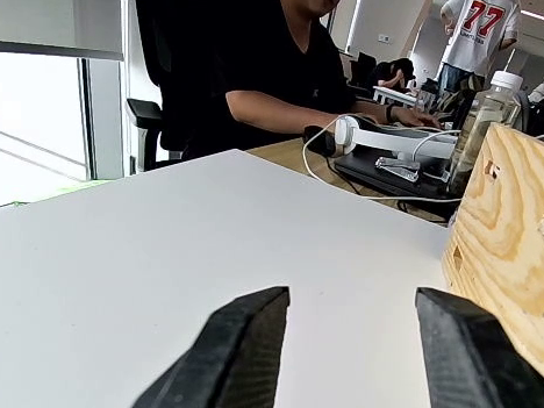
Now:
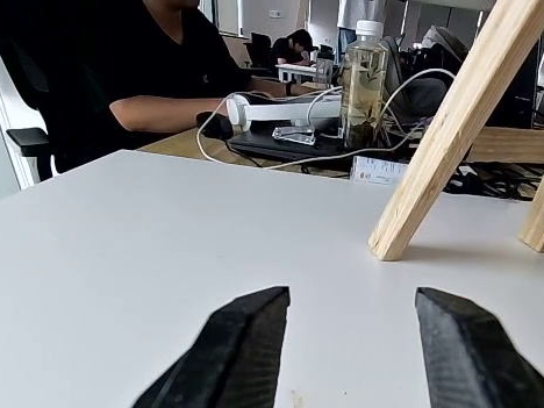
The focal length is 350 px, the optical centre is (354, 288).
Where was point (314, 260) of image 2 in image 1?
[414, 321]
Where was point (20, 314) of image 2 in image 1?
[124, 318]
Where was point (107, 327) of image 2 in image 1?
hidden
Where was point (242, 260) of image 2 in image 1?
[342, 303]
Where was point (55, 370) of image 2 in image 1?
hidden
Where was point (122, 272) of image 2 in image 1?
[226, 290]
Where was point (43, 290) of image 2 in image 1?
[150, 293]
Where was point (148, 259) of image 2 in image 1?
[252, 280]
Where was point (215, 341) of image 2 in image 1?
on the gripper
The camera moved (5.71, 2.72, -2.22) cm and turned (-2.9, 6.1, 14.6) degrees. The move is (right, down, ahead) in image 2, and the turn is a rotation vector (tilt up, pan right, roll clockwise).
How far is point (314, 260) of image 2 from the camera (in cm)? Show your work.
In image 1: (414, 321)
Lens distortion: small
Without the rotation = (414, 321) rotated by (2.9, -6.1, -14.6) degrees = (380, 292)
Parallax in x = 380 - 314 = 66 px
Pixels from centre = 380 - 354 = 26 px
Depth = (focal length * move right - pixels from centre * move ahead) / parallax = (350 * 5.71 - 26 * (-2.22)) / 66 = (1998.5 - (-57.72)) / 66 = 2056.22 / 66 = 31.2 cm
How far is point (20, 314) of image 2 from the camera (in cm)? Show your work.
In image 1: (124, 318)
Lens distortion: small
Without the rotation = (124, 318) rotated by (2.9, -6.1, -14.6) degrees = (83, 368)
Parallax in x = 83 - 20 = 63 px
Pixels from centre = 83 - 354 = -271 px
Depth = (focal length * move right - pixels from centre * move ahead) / parallax = (350 * 5.71 - (-271) * (-2.22)) / 63 = (1998.5 - 601.62) / 63 = 1396.88 / 63 = 22.2 cm
